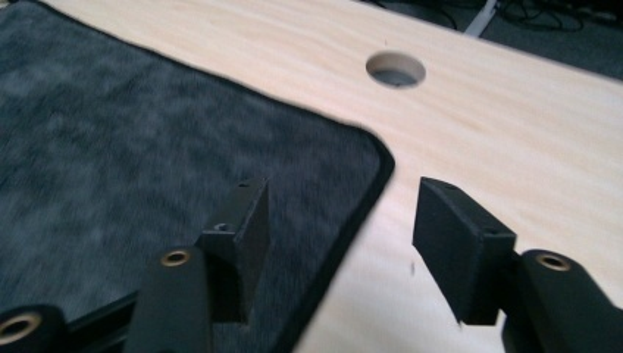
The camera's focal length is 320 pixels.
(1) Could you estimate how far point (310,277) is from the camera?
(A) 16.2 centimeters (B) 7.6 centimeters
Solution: A
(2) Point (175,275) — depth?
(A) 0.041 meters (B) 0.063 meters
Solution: B
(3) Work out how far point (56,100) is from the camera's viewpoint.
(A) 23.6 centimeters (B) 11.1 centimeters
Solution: A
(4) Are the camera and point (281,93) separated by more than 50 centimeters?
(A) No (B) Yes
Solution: A
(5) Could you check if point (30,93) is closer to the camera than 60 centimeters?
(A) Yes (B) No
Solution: A
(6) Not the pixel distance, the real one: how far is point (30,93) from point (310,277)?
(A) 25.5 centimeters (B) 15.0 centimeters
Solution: A
